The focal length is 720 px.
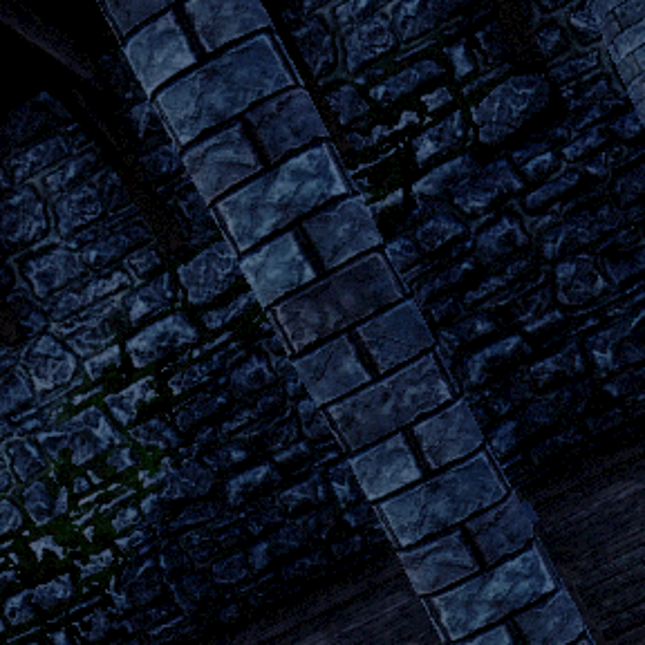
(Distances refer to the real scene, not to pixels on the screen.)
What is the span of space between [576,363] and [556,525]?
190 cm

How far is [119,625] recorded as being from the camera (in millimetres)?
8227

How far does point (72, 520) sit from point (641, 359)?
6450 millimetres

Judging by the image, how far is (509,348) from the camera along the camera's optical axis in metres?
7.10

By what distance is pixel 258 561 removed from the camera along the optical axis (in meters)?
7.72

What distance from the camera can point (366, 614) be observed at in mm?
6062

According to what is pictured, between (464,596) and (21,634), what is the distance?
8130mm

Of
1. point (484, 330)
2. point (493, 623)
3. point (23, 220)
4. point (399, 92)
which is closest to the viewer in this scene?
point (493, 623)

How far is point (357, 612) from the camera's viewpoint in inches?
245

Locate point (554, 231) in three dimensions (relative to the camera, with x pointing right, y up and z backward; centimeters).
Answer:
(230, 87, -704)

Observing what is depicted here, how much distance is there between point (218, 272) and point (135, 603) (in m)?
3.90

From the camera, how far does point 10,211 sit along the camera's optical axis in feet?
27.1

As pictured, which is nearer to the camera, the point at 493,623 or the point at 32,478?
the point at 493,623

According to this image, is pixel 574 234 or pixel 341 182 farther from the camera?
pixel 574 234

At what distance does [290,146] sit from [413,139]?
602 cm

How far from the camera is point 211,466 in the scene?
796 centimetres

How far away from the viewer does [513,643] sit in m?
1.87

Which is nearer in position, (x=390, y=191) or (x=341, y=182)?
(x=341, y=182)

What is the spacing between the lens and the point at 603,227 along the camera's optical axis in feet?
22.9

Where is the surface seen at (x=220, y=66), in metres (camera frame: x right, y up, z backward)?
(-0.25, 0.64, -1.95)

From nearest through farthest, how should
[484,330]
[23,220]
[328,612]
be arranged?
[328,612] < [484,330] < [23,220]

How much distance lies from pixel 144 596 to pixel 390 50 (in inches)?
257

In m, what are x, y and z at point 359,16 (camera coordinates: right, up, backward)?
(0.42, 3.05, -7.74)
